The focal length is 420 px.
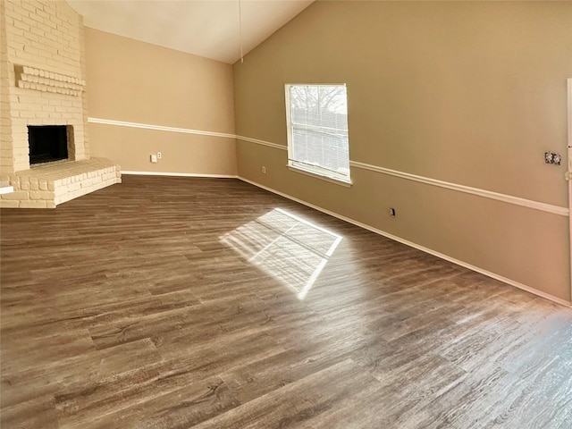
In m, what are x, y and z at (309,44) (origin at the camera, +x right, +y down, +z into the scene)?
(0.36, -2.61, 6.42)

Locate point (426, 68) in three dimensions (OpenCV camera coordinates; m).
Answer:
(1.55, -1.61, 4.61)

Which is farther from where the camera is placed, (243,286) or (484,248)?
(484,248)

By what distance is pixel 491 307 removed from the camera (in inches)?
136

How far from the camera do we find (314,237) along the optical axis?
5180 mm

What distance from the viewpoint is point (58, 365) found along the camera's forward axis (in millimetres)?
2180

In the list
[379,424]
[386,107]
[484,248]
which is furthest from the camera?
[386,107]

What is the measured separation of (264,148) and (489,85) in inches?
182

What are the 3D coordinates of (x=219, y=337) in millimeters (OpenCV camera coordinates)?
(-415, 765, 2609)

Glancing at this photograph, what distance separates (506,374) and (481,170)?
2333 mm

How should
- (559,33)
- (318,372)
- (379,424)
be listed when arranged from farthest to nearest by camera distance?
(559,33) → (318,372) → (379,424)

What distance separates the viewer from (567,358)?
2.66 metres

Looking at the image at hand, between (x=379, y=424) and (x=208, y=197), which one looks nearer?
(x=379, y=424)

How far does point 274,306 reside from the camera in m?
3.11

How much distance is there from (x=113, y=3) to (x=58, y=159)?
2436 mm

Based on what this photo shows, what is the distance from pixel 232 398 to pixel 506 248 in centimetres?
317

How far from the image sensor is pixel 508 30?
377 cm

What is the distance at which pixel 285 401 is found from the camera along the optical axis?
6.68 ft

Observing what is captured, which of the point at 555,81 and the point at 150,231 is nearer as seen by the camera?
the point at 555,81

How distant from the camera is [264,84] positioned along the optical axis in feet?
25.2

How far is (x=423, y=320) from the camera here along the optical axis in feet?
10.1

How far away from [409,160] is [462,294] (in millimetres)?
1873

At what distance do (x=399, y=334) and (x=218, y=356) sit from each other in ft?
3.99
